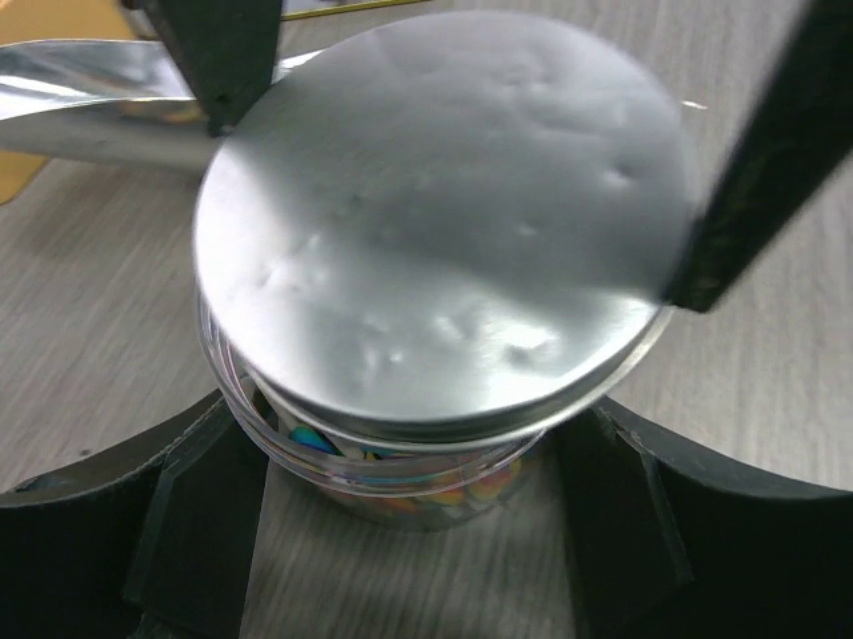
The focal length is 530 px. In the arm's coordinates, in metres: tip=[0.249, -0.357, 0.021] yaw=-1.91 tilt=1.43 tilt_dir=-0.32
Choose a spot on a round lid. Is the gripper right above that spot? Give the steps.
Round lid: at (443, 218)
Where the gripper would land: (415, 386)
Gap right in the picture ≈ 0.013 m
Gap up in the picture ≈ -0.008 m (measured parallel to the ground, though from here the point appears above the landing spot)
Picture right, in the arm's axes = (cos(yaw), sin(yaw)) = (cos(-1.91), sin(-1.91)) = (-0.333, -0.943)
Picture up, in the arm's axes = (-sin(yaw), cos(yaw)) = (0.943, -0.333)
Move = gap right × picture right + gap up × picture up = 0.013 × (-0.333, -0.943) + (-0.008) × (0.943, -0.333) = (-0.012, -0.010) m
New position = tip + move = (0.249, -0.357) + (-0.012, -0.010) = (0.237, -0.367) m
Distance to move = √((-0.012)² + (-0.010)²) = 0.016 m
Lined up (within 0.02 m)? 0.016 < 0.02, so yes
